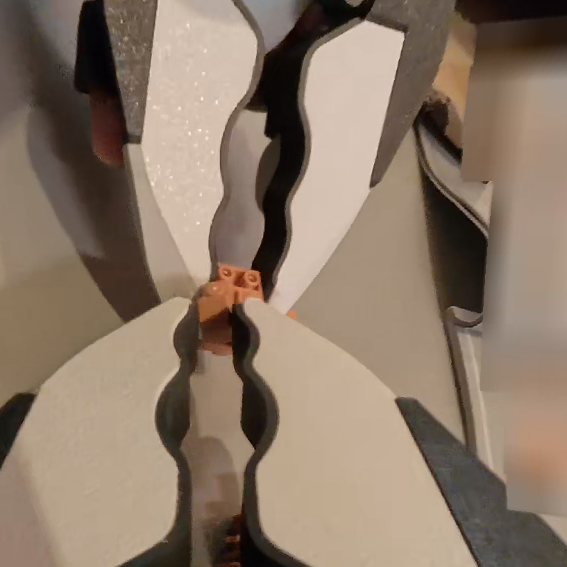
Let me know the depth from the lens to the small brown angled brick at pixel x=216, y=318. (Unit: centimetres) The camera is 14.6 centimetres from the small brown angled brick at pixel x=216, y=318.
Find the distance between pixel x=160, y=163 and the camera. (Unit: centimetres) The depth is 14.3 centimetres.
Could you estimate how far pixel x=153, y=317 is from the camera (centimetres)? Estimated at 11.3 centimetres.
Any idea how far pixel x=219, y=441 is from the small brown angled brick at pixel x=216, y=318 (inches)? That's roughly 2.1 inches.
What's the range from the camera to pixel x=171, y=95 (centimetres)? Roughly 14.1 centimetres.
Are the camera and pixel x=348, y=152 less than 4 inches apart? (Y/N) N
